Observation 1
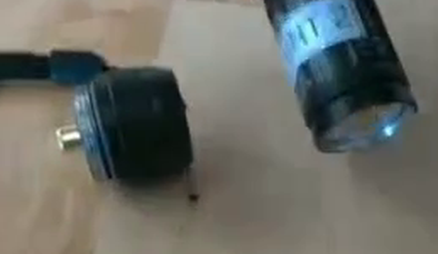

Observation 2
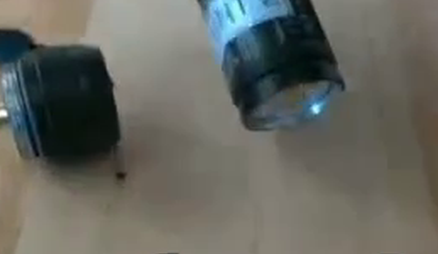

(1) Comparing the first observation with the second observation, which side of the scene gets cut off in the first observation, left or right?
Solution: Right
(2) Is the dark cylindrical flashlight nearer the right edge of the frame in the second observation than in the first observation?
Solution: No
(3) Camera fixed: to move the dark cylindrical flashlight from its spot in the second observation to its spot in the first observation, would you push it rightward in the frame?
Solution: Yes
